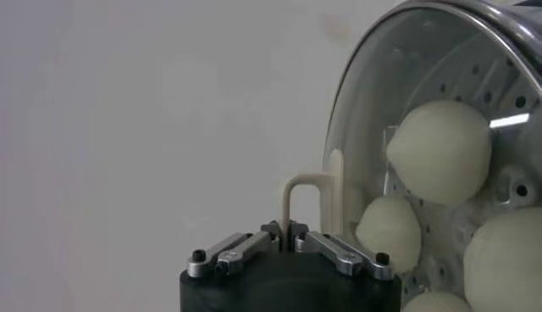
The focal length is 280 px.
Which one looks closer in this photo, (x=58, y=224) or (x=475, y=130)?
(x=475, y=130)

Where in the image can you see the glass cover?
(423, 127)

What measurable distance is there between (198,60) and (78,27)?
0.240 metres

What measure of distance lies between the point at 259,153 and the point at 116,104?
0.938 ft

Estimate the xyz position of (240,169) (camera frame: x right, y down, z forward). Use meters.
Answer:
(-0.057, 0.016, 0.519)

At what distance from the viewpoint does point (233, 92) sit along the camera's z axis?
20.57 inches

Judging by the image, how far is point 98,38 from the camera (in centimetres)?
52.8

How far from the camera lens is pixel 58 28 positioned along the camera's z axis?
0.528 m

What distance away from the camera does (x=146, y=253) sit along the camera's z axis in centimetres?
51.8

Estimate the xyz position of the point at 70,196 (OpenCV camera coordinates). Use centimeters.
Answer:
(-37.5, 6.6, 51.8)

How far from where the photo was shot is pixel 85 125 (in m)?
0.522

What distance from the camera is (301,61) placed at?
53.3 cm

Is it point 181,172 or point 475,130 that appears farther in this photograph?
point 181,172

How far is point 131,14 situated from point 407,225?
0.588m

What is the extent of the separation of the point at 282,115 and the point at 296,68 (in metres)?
0.096

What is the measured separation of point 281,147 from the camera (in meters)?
0.523

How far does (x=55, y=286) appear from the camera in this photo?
1.674 feet
